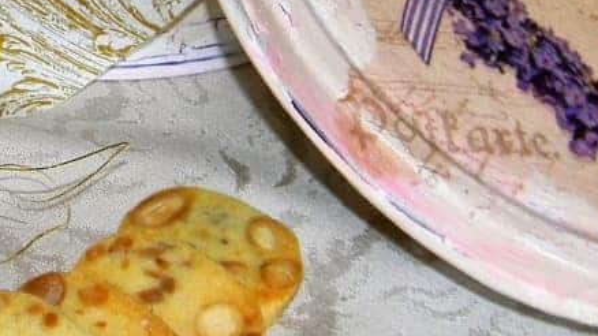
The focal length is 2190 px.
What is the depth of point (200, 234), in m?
0.567
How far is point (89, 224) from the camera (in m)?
0.581
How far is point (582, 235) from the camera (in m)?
0.511
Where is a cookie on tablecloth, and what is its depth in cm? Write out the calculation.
Location: (225, 239)
Edges: (146, 198), (301, 279)
Apparent size = sqrt((301 - 146)^2 + (279 - 198)^2) = 175 px
Real size ≈ 4.5 cm
Depth = focal length * real size / apparent size = 2190 * 4.5 / 175 = 56.3 cm
